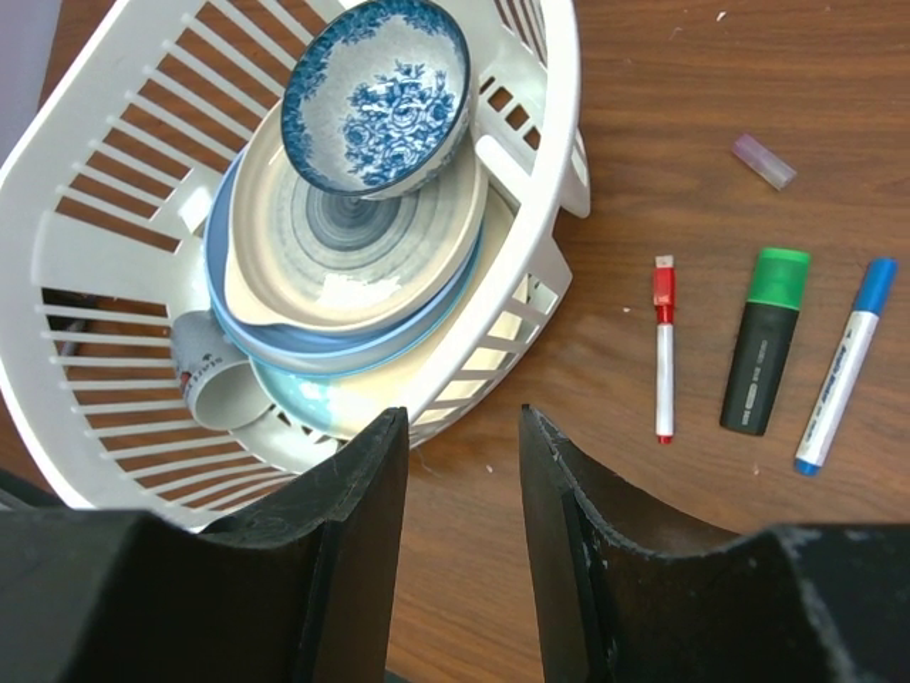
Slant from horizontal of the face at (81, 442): 85 degrees
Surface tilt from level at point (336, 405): 11 degrees
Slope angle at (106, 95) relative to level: 83 degrees
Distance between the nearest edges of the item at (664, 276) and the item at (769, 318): 2.6 centimeters
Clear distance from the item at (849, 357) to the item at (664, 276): 6.4 centimeters
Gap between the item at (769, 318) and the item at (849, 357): 1.8 centimeters
